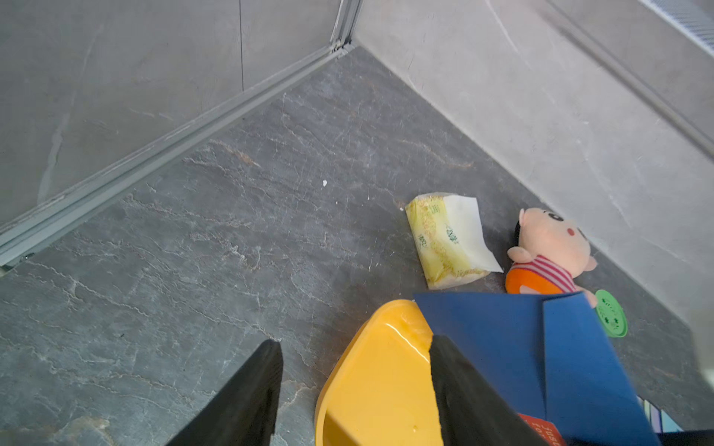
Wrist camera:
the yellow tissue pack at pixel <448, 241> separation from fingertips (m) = 0.29
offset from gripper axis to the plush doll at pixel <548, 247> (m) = 0.30 right / 0.13 down
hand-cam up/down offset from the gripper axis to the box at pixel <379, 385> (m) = 0.21 down
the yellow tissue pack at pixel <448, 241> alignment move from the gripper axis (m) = 0.13 right / 0.10 down
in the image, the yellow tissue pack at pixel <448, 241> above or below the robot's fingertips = above
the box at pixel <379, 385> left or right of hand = right
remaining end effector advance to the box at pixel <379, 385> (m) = 0.11
